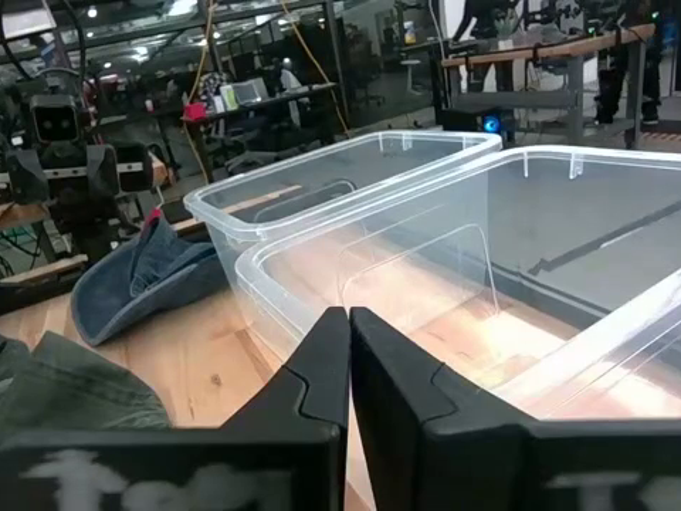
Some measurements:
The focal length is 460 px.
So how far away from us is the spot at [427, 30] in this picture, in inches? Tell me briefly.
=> The spot at [427, 30] appears at a camera distance of 164 in.
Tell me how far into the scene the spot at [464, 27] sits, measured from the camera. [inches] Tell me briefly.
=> The z-distance from the camera to the spot at [464, 27] is 144 in.
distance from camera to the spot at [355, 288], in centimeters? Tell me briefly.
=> The spot at [355, 288] appears at a camera distance of 34 cm.
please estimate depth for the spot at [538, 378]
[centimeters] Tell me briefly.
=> The camera sees the spot at [538, 378] at a depth of 14 cm.
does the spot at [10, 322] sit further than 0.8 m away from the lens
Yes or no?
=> No.
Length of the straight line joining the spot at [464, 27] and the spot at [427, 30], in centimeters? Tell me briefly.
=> As the crow flies, the spot at [464, 27] to the spot at [427, 30] is 60 cm.
